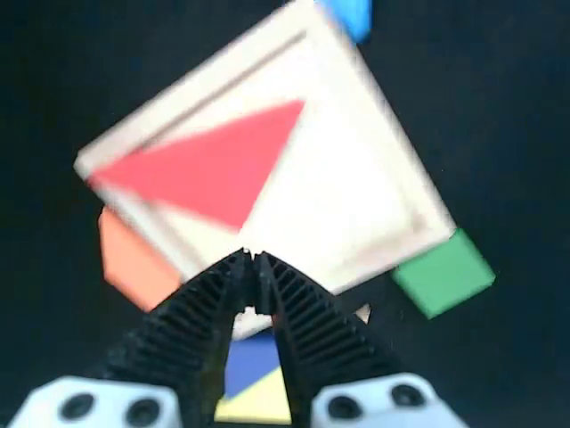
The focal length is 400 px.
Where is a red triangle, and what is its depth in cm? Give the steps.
Pixel: (212, 173)
Edge pixels: (194, 135), (223, 222)
Size in pixels = sqrt((223 - 194)^2 + (222 - 135)^2) = 92 px
Physical size: about 4.2 cm
Distance from the camera = focal length * physical size / size in pixels = 400 * 4.2 / 92 = 18.3 cm
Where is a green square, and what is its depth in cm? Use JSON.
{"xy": [446, 275], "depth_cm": 19.9}
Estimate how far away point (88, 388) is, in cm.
7.4
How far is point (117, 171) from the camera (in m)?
0.18
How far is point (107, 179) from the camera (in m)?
0.18
